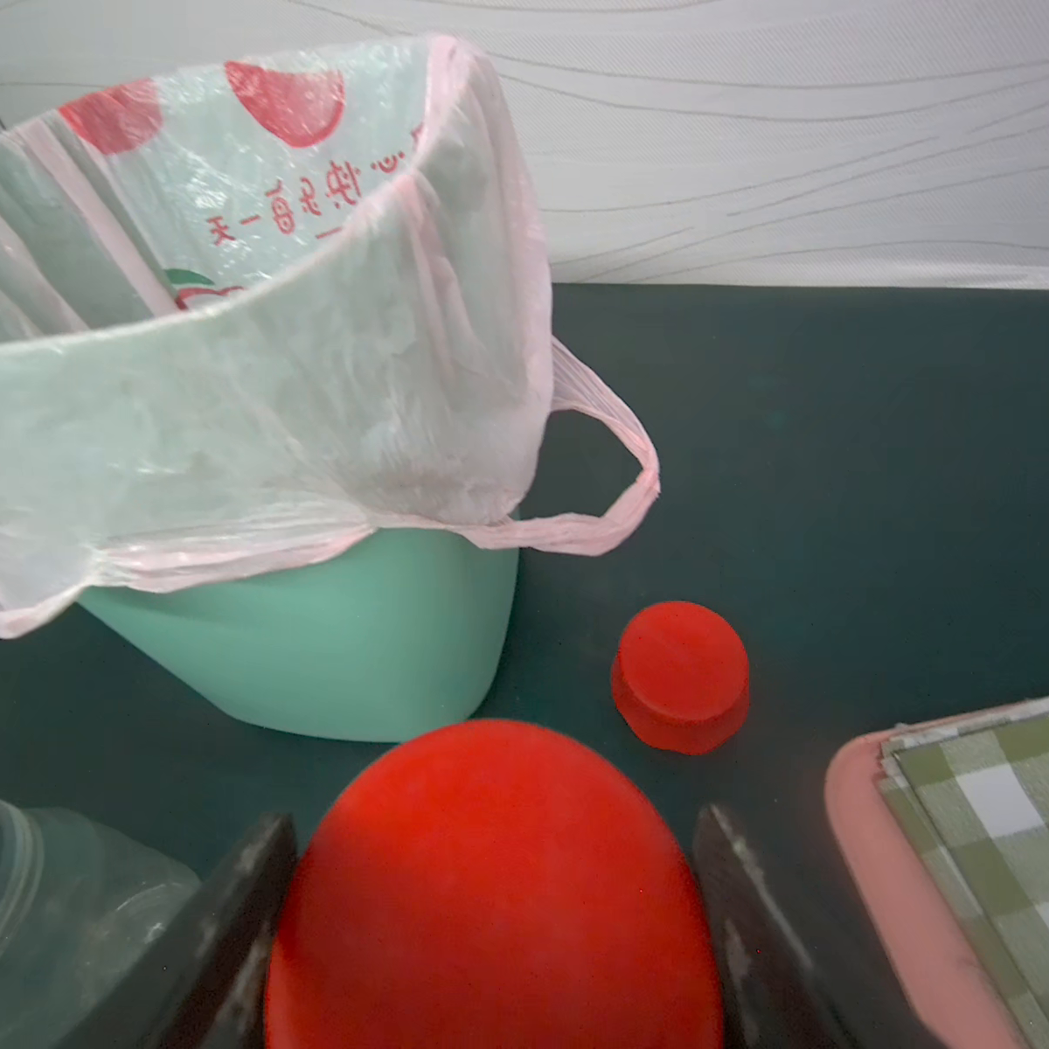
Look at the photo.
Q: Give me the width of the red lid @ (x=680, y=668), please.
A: Approximately 67 millimetres
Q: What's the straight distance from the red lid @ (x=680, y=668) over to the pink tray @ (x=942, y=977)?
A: Approximately 146 millimetres
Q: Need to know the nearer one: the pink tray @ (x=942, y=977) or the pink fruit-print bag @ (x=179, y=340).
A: The pink fruit-print bag
